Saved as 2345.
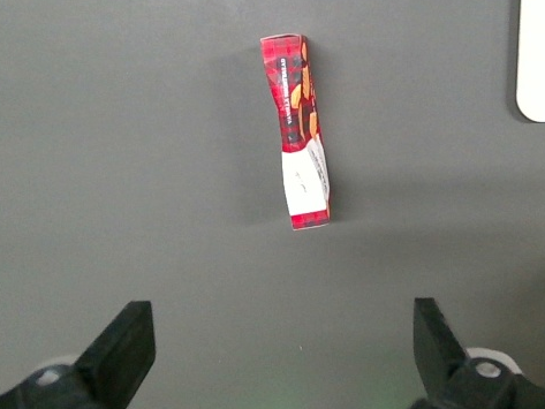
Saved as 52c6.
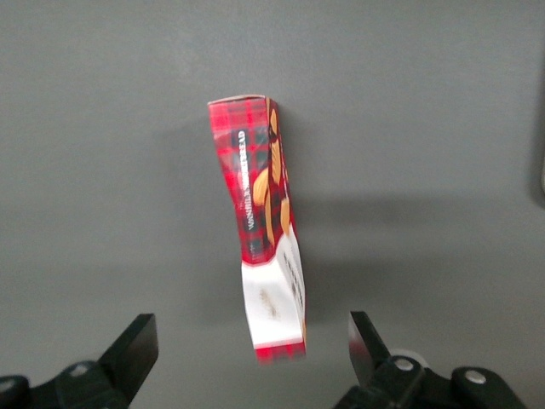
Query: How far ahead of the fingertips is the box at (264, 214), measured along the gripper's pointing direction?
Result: About 8.4 cm
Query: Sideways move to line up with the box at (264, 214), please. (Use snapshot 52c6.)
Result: Right by 0.5 cm
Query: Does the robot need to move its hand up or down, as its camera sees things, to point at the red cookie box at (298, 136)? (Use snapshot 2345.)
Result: Up
